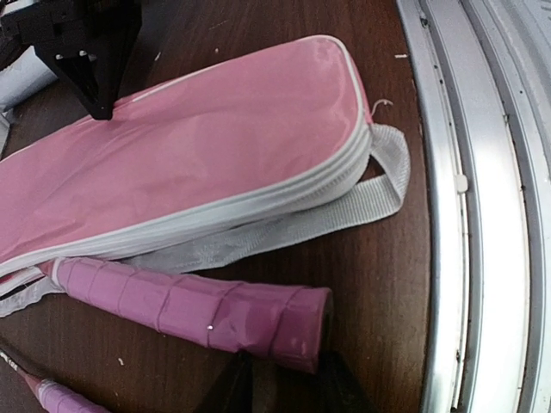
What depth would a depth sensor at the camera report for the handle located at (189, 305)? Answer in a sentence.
The camera sees the handle located at (189, 305) at a depth of 10.0 centimeters.

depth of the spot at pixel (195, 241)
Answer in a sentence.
The camera is separated from the spot at pixel (195, 241) by 13.4 centimeters.

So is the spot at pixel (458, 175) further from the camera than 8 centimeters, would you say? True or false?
true

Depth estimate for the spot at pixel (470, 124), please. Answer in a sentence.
From the viewpoint of this photo, the spot at pixel (470, 124) is 10.7 centimeters away.

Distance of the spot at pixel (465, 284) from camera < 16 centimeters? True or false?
true

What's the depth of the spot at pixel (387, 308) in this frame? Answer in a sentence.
The distance between the lens and the spot at pixel (387, 308) is 10.2 centimeters.

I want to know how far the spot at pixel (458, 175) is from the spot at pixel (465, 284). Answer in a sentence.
A straight line from the spot at pixel (458, 175) to the spot at pixel (465, 284) would be 4.5 centimeters long.

